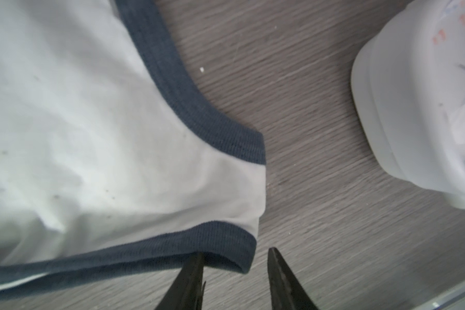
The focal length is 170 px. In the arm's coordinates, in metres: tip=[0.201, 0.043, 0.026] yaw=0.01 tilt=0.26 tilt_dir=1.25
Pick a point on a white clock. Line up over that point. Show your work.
White clock: at (424, 70)
Where the gripper would land: (235, 235)
Offset right in the picture ≈ 0.074 m
Offset up in the picture ≈ 0.086 m
Picture right, in the arm's axes = (cos(yaw), sin(yaw)) = (cos(0.01), sin(0.01)) = (1.000, 0.010)
Picture up, in the arm's axes = (-sin(yaw), cos(yaw)) = (-0.010, 1.000)
Move = offset right × picture right + offset up × picture up = 0.074 × (1.000, 0.010) + 0.086 × (-0.010, 1.000) = (0.073, 0.087) m
Goal = tip + move = (0.201, 0.043) + (0.073, 0.087) = (0.274, 0.130) m
Distance to move = √(0.073² + 0.087²) = 0.114 m
Lined up before the move (within 0.02 m)? 0.114 ≥ 0.02, so no
